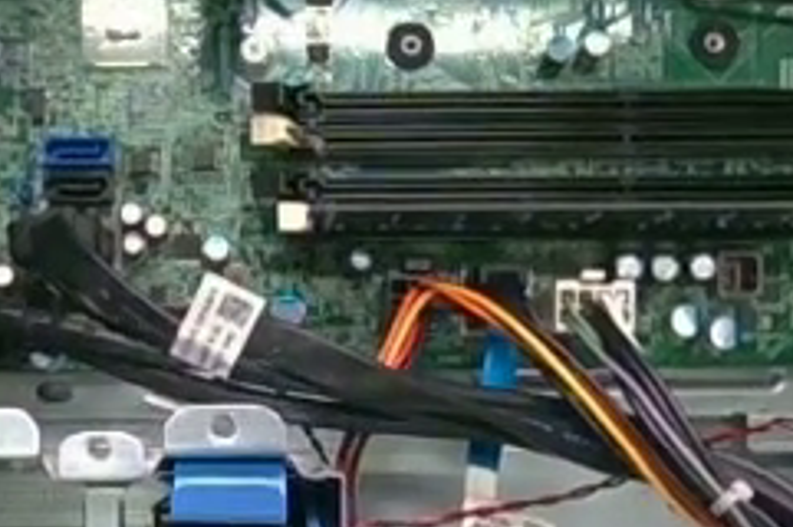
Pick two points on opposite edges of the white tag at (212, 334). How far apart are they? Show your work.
Real size ≈ 1.9 cm
Edge pixels: (195, 370), (236, 287)
Size in pixels = √((236 − 195)² + (370 − 287)²) = 93 px
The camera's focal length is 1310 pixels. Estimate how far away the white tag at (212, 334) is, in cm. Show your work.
Distance from the camera = focal length × real size ÷ size in pixels = 1310 × 1.9 ÷ 93 = 26.8 cm
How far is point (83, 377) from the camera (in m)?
0.338
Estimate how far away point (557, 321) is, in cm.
30.3
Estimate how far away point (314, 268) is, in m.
0.322
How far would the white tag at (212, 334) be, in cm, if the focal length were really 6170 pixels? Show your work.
Distance from the camera = focal length × real size ÷ size in pixels = 6170 × 1.9 ÷ 93 = 126.1 cm
